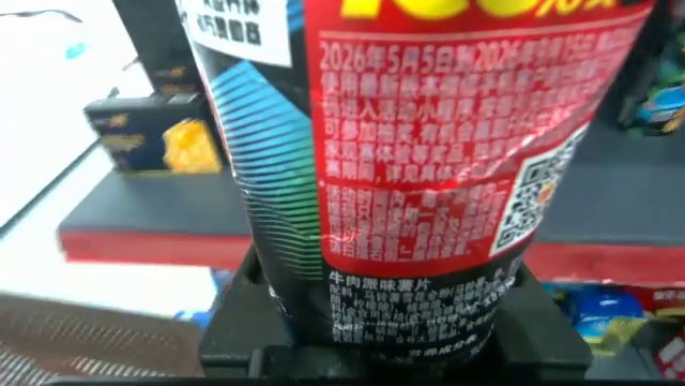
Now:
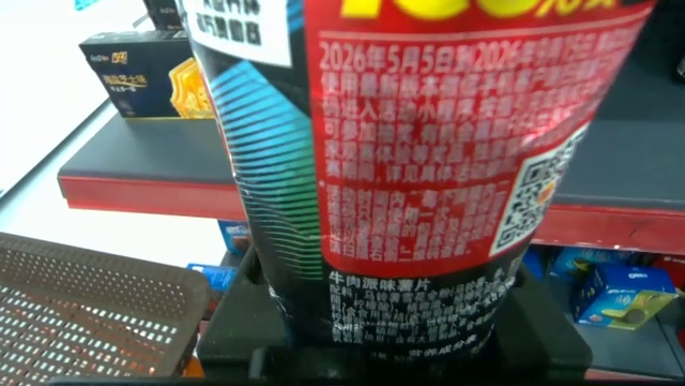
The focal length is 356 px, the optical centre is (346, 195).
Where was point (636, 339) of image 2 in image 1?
[615, 364]
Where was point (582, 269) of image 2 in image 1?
[559, 299]
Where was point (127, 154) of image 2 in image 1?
[123, 208]
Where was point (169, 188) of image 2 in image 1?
[163, 239]
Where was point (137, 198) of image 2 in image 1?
[132, 250]
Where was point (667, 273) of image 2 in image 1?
[636, 299]
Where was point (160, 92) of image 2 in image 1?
[154, 151]
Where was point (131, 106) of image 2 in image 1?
[127, 163]
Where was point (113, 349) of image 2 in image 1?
out of view
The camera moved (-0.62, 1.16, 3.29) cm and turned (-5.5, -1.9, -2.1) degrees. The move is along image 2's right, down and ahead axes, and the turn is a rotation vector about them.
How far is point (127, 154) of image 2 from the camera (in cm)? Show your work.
Same point in image 1: (123, 208)
Lens distortion: small
Corrected for the turn = (123, 208) rotated by (5.5, 1.9, 2.1) degrees = (139, 166)
Disparity in x = 139 - 127 = 12 px
Pixels from centre = 139 - 346 = -207 px
Depth = (focal length * move right - pixels from centre * move ahead) / disparity = (356 * (-0.62) - (-207) * 3.29) / 12 = (-220.72 - (-681.03)) / 12 = 460.31 / 12 = 38.4 cm
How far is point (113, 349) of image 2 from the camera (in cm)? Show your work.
Same point in image 1: out of view, so can't triangulate
Depth ≈ 34.1 cm
